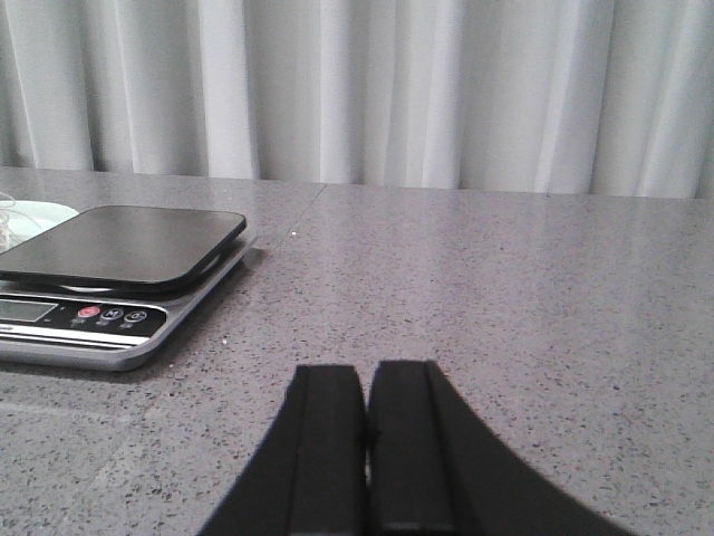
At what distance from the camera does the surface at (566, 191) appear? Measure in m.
0.695 m
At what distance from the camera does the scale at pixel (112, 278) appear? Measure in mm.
339 mm
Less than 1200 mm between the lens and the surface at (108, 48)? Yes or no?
Yes
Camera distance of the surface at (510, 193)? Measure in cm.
67.3 cm
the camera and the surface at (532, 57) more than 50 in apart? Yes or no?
No
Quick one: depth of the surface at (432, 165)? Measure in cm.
70.8 cm
